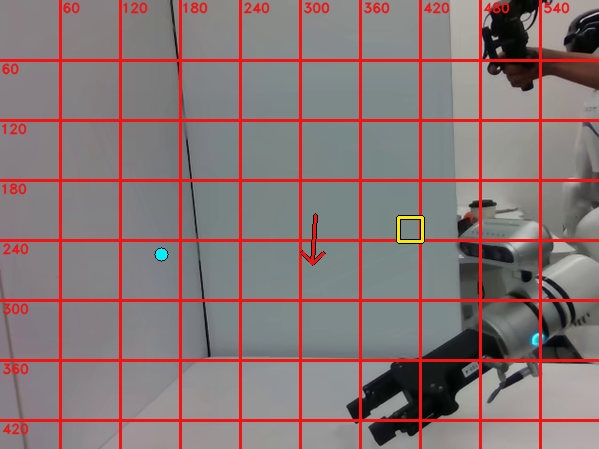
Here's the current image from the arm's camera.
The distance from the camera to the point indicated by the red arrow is 884 mm.
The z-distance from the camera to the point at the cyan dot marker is 814 mm.
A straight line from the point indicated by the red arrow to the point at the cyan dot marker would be 229 mm long.
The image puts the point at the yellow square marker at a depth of 840 mm.
